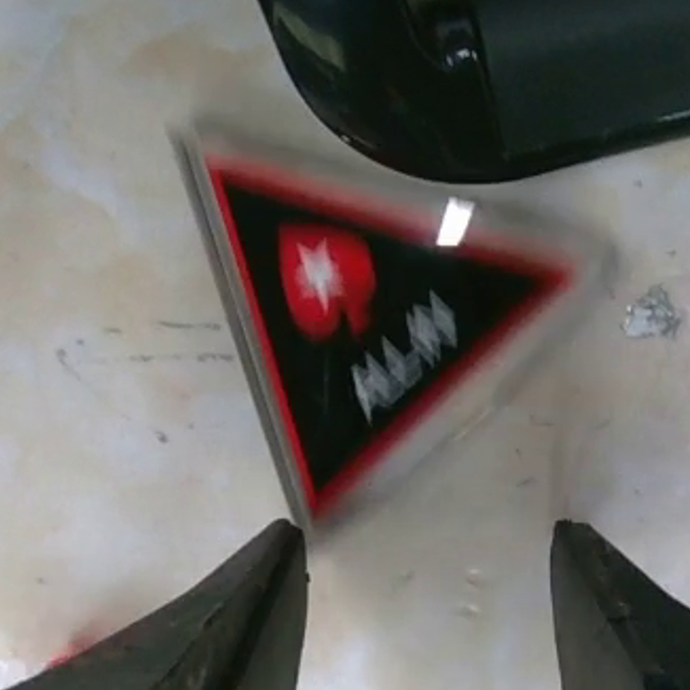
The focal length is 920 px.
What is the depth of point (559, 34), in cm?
11.4
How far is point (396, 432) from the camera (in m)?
0.151
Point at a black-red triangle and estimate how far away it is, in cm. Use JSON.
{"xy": [479, 284], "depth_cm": 14.3}
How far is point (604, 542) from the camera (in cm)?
13.0
